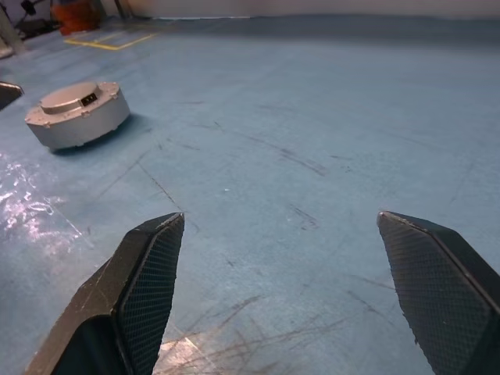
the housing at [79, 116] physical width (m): 0.092
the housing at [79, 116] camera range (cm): 28.0
